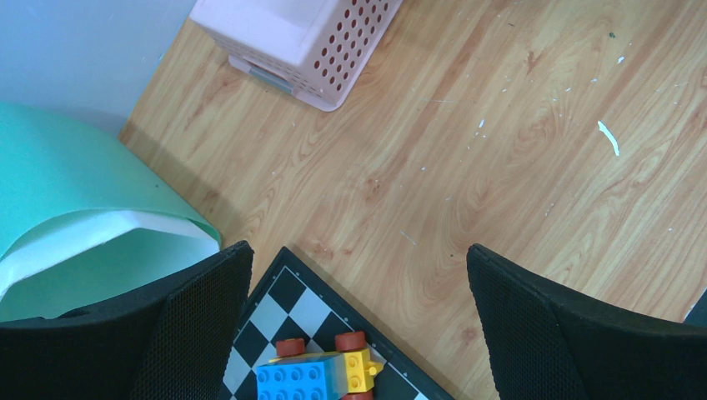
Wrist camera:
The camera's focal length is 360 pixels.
<question>quick check: the Lego car @ (321, 370) left or right of the tool tip
Tell me briefly.</question>
<answer>Looks like left.</answer>
<question>quick check: the mint-green bin @ (76, 192) left or right of the tool tip
Tell me briefly.</question>
<answer>Looks like left.</answer>
<question>quick check: the chequered board @ (284, 312) left or right of the tool tip
Tell me briefly.</question>
<answer>Looks like left.</answer>
